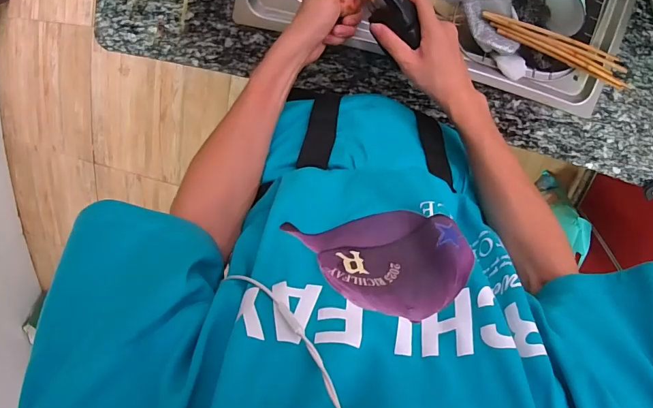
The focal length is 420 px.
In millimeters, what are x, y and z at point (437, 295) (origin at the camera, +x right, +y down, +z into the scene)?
(74, 63, 271)

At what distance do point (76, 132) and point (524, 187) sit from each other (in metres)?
1.633

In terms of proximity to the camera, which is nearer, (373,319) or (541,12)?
(373,319)

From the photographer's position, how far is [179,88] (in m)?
1.347

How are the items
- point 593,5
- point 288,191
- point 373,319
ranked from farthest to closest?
point 593,5 > point 288,191 > point 373,319

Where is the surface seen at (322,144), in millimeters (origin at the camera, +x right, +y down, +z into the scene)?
(-5, -63, 438)

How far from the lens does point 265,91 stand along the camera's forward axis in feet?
1.393

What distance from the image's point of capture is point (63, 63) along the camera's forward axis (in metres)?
1.285

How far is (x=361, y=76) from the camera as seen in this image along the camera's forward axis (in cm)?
57.4

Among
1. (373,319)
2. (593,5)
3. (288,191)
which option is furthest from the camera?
(593,5)

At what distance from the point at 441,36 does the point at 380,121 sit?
0.122 m

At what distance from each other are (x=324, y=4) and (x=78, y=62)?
1.299 meters

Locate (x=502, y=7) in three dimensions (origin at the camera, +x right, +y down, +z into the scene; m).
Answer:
(0.249, -0.278, 0.507)

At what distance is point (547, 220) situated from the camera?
1.247 ft

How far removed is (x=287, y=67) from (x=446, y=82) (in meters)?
0.175

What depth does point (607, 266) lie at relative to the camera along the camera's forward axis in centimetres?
109.3

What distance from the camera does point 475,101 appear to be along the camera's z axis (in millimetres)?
433

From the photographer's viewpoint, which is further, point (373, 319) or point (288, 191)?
point (288, 191)

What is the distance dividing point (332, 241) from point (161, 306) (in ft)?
0.437

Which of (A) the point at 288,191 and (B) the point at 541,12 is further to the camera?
(B) the point at 541,12

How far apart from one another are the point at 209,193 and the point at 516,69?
462 mm

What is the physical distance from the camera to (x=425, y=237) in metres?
0.298

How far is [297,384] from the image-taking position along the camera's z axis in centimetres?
21.7
